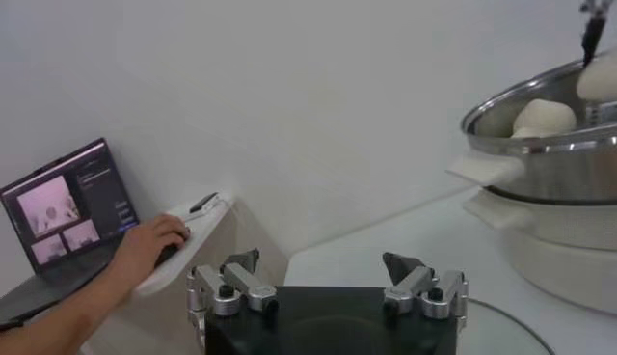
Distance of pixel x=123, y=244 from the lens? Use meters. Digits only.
0.481

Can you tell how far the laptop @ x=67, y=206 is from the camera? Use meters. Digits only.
0.780

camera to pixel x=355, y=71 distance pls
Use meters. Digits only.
0.661

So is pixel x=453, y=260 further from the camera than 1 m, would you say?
No.

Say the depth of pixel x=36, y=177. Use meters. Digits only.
0.778

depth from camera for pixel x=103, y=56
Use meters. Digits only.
0.699

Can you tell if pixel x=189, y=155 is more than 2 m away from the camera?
No.

